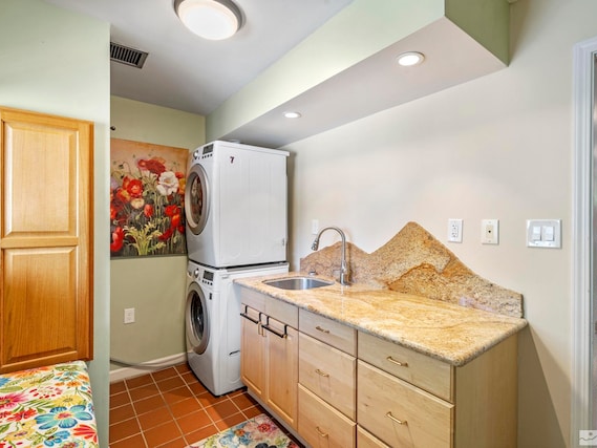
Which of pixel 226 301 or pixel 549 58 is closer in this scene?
pixel 549 58

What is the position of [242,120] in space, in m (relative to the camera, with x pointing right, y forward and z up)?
(-0.41, 2.25, 0.78)

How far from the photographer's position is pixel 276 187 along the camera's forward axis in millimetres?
2542

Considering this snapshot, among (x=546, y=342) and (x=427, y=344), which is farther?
(x=546, y=342)

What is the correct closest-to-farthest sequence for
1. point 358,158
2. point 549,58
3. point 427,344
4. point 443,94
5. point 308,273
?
point 427,344 < point 549,58 < point 443,94 < point 358,158 < point 308,273

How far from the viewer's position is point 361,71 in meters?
1.42

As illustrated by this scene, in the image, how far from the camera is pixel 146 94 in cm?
244

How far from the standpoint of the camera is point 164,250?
271cm

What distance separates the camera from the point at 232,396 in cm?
224

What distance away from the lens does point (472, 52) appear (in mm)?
1254

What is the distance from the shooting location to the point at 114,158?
2.48 m

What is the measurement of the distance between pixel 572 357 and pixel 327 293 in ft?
3.73

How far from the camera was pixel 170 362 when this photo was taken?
8.99 feet

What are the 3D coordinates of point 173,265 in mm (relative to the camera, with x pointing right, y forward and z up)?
(-1130, 2758, -380)

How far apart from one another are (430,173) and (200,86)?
1.76m

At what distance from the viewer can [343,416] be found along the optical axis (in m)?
1.37

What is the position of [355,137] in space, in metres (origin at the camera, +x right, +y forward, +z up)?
(0.41, 2.12, 0.61)

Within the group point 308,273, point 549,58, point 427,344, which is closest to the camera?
point 427,344

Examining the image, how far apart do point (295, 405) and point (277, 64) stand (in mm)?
2019

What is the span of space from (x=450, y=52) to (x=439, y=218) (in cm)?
80

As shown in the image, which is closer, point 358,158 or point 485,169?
point 485,169

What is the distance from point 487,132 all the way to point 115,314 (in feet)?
9.50

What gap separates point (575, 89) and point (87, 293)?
230 cm
